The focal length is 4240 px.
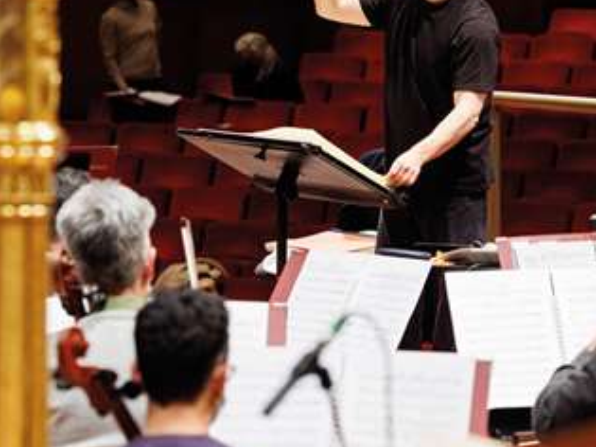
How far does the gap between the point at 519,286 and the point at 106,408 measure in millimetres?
2889

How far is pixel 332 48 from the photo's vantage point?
95.6ft

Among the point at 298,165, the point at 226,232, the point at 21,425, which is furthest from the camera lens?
the point at 226,232

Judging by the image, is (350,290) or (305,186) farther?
(305,186)

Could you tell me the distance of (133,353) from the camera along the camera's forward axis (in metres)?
6.92

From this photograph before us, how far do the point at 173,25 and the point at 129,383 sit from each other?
22.6m

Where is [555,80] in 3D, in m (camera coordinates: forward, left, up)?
(23.09, -1.40, 0.78)

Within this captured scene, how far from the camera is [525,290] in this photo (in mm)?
9094

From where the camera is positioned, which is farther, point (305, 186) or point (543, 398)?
point (305, 186)

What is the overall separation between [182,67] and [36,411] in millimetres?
25340

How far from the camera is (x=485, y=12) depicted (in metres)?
11.4

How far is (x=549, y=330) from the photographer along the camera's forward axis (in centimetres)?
908

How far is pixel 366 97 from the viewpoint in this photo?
76.5ft

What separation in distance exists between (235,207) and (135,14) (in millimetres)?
4739

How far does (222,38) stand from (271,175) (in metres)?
18.3

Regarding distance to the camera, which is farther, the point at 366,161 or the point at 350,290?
the point at 366,161

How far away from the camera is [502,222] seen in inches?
797

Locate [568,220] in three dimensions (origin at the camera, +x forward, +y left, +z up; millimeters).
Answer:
(19981, -1275, 13)

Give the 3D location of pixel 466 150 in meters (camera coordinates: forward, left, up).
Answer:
(11.28, -0.45, 0.19)

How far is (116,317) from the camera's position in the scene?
23.3ft

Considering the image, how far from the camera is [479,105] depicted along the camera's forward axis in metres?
11.1

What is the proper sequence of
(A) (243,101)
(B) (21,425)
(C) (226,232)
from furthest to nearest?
(A) (243,101)
(C) (226,232)
(B) (21,425)

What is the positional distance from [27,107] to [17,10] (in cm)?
9
